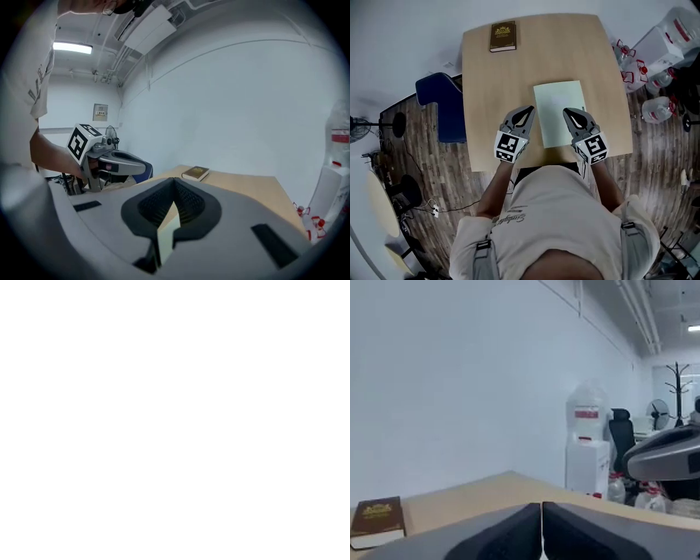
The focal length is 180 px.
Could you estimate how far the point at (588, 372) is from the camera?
about 176 centimetres

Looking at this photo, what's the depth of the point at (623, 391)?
about 273 centimetres

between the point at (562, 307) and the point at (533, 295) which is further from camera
the point at (562, 307)

